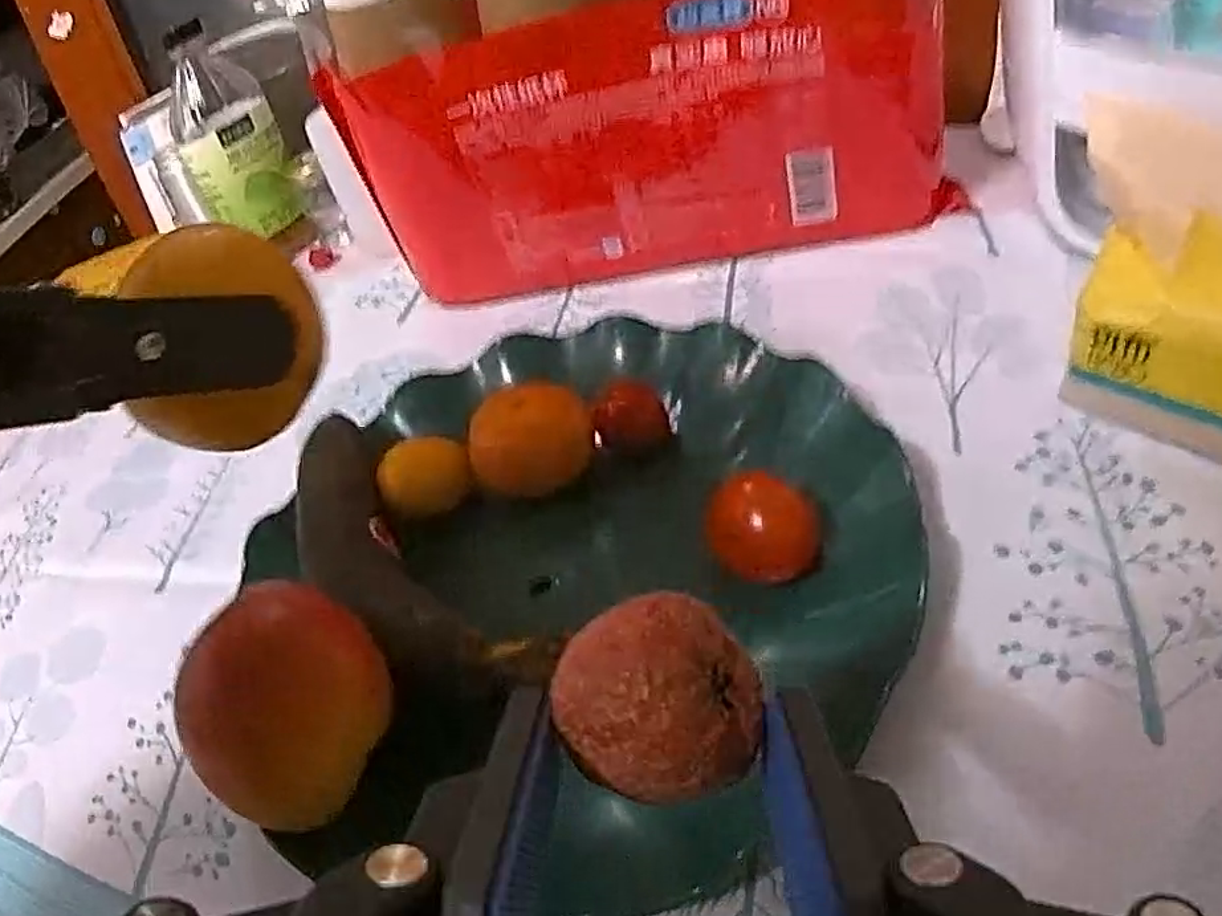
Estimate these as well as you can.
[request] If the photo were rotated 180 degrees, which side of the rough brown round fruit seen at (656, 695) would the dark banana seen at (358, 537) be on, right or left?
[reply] right
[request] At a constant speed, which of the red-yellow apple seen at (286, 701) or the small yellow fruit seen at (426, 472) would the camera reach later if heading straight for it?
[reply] the small yellow fruit
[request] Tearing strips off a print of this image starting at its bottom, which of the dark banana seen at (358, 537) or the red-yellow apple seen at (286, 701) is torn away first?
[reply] the red-yellow apple
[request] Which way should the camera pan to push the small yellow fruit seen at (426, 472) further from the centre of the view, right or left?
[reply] right
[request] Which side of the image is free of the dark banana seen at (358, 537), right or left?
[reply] right
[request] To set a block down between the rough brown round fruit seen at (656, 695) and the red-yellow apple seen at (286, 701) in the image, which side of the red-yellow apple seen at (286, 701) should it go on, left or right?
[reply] right
